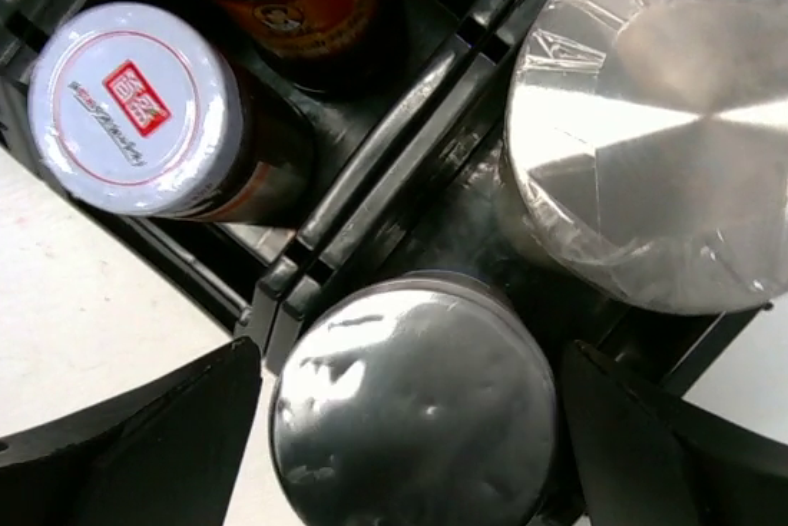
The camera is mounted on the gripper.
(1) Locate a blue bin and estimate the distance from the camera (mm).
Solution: I can't see the blue bin here.
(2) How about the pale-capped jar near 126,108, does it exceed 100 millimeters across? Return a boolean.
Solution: false
